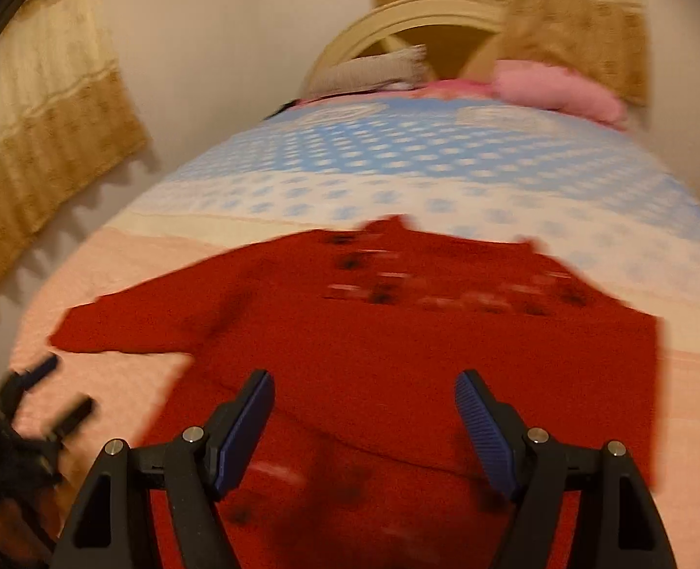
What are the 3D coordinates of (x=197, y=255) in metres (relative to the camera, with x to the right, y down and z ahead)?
(-0.210, -0.041, 0.373)

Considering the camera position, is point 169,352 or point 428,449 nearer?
point 428,449

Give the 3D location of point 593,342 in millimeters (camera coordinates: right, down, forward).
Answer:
(186, 43, 169)

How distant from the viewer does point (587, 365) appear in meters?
0.157

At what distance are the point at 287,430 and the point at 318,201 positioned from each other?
12.57 inches

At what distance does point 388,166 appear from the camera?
0.473 m

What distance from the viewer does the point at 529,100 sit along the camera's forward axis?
769 millimetres

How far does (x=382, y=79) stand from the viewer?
117.0cm

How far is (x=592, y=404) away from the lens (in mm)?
134

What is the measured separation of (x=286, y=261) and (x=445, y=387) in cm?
19.7

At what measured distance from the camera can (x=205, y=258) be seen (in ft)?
1.197

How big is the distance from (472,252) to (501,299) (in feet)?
0.211

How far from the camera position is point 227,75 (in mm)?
1548

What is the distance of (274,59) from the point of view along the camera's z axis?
1.551 meters

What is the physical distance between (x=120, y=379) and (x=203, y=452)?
0.266m

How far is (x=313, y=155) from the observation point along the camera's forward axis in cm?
58.6

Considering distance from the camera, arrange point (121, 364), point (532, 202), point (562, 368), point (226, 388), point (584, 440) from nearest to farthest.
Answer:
point (584, 440) → point (562, 368) → point (226, 388) → point (121, 364) → point (532, 202)

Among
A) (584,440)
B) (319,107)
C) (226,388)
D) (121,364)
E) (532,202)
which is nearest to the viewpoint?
(584,440)

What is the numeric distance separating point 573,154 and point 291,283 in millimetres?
607

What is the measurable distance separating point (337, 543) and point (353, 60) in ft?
5.719

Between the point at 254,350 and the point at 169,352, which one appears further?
the point at 169,352

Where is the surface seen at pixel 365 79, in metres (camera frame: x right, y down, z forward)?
(0.065, -0.990, 1.197)

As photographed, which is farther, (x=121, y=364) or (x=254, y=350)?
(x=121, y=364)
